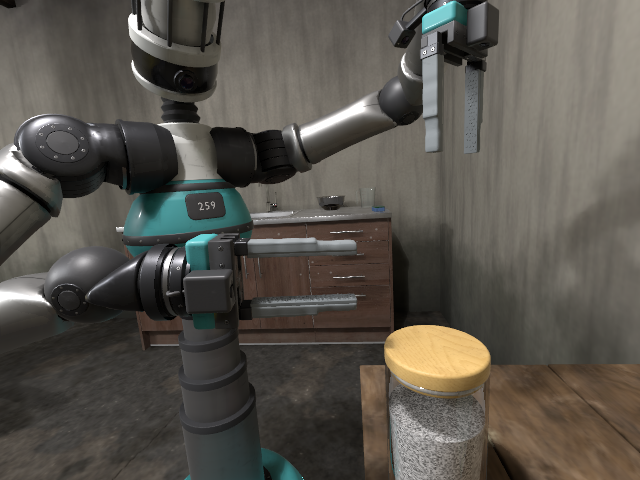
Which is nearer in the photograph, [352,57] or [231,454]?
[231,454]

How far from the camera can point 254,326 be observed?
2.151m

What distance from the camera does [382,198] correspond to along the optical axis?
2.480m

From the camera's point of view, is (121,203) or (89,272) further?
(121,203)

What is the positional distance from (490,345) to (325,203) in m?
1.328

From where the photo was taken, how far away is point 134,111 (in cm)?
254.3

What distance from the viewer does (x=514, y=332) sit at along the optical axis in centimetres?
138.2

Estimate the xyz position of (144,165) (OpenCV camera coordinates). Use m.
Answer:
(-0.273, -0.116, 0.486)

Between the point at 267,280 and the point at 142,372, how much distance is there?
38.39 inches

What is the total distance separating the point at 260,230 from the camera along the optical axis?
2022 mm

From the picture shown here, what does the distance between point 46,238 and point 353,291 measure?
9.301ft

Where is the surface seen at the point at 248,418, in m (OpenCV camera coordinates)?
(-0.150, 0.376, 0.657)

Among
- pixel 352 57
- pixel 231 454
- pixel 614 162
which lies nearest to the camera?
pixel 231 454

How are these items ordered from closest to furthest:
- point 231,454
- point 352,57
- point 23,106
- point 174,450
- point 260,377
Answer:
1. point 231,454
2. point 174,450
3. point 260,377
4. point 352,57
5. point 23,106

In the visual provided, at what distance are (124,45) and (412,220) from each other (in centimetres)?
265.9

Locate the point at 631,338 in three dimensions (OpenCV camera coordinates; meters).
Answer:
(0.791, 0.250, 0.792)

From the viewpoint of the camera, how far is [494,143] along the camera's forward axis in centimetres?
148.7

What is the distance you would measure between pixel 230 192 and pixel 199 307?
37.4 centimetres

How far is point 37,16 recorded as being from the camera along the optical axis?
247.8 centimetres

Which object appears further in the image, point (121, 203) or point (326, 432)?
point (121, 203)

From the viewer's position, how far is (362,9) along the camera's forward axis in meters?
2.250

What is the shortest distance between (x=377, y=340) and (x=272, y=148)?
181.9cm

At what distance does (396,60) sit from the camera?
7.511 feet
